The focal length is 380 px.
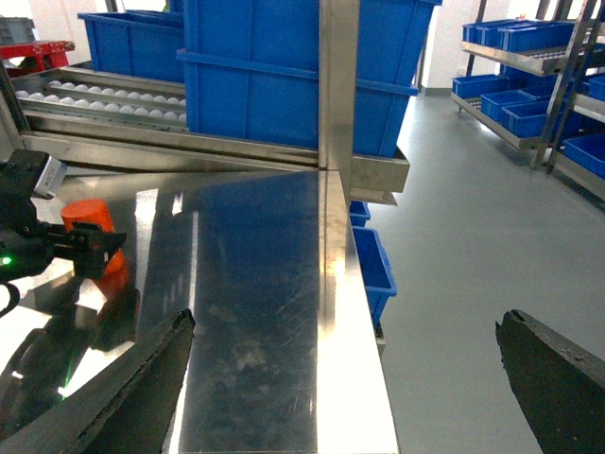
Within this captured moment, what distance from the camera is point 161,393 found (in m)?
0.085

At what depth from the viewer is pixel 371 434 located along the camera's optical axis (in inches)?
11.15

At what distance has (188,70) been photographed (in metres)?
0.734

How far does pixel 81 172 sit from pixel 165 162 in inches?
7.10

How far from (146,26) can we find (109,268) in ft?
3.095

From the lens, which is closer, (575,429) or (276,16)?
(575,429)

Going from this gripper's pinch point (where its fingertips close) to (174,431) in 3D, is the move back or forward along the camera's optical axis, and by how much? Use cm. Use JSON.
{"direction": "forward", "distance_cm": 18.5}

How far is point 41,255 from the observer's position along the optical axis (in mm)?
386

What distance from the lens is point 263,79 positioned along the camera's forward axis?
74.9cm

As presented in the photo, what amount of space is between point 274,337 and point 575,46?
2984 millimetres

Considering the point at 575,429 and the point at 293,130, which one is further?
the point at 293,130

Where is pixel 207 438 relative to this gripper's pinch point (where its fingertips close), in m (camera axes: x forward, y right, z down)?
(0.181, -0.087, 0.130)

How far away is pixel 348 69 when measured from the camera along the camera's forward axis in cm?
65.1

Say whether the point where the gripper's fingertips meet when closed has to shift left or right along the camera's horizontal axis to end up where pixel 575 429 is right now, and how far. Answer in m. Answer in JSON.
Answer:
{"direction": "right", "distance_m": 0.043}

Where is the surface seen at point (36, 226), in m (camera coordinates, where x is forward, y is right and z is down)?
(0.380, -0.279, -0.009)

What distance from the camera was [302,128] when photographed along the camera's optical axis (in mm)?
797

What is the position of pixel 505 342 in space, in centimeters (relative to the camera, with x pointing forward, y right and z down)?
(9.7, 5.0, 2.8)

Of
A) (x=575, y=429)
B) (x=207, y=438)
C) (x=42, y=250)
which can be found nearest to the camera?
(x=575, y=429)

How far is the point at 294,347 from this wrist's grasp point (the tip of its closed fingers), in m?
0.272

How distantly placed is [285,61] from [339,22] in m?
0.154

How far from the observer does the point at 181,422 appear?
0.293 m

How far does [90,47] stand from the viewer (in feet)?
3.640

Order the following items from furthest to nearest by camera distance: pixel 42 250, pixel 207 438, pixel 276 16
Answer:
pixel 276 16
pixel 42 250
pixel 207 438

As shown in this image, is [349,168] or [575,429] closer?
[575,429]

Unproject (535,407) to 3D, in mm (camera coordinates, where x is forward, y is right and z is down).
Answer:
(85, 51, 39)

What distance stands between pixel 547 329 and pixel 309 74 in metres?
0.727

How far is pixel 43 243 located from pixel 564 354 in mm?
455
